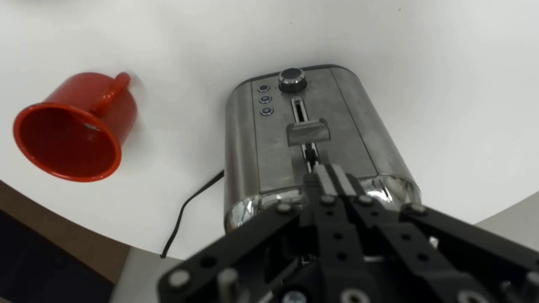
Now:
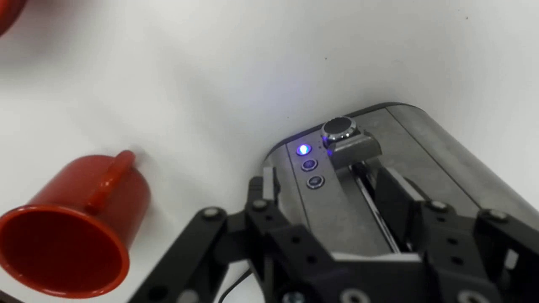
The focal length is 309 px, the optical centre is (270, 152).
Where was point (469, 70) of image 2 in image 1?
[395, 48]
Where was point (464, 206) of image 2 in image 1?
[353, 136]
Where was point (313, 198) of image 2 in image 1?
[262, 121]
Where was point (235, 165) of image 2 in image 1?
[210, 97]
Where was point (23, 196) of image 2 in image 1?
[29, 98]
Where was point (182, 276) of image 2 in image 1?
on the gripper
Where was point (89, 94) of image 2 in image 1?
[96, 19]
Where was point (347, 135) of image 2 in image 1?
[296, 82]
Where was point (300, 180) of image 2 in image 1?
[256, 108]
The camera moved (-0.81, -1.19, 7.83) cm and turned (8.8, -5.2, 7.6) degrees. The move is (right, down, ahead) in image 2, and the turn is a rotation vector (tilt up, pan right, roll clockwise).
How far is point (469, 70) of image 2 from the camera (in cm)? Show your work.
Match in image 1: (395, 48)
Lens distortion: small
With the camera's turn undone = (395, 48) rotated by (-8.8, 5.2, -7.6) degrees = (411, 78)
Parallax in x = 411 - 469 = -58 px
Pixels from centre = 411 - 270 = 141 px
Depth = (focal length · move right - pixels from centre · move ahead) / parallax = (309 · (-0.81) - 141 · 7.83) / (-58) = (-250.29 - 1104.03) / (-58) = -1354.32 / (-58) = 23.4 cm
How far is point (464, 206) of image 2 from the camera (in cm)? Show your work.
Match in image 1: (353, 136)
Lens distortion: small
With the camera's turn undone = (353, 136) rotated by (-8.8, 5.2, -7.6) degrees = (384, 171)
Parallax in x = 384 - 464 = -80 px
Pixels from centre = 384 - 270 = 114 px
Depth = (focal length · move right - pixels from centre · move ahead) / parallax = (309 · (-0.81) - 114 · 7.83) / (-80) = (-250.29 - 892.62) / (-80) = -1142.91 / (-80) = 14.3 cm
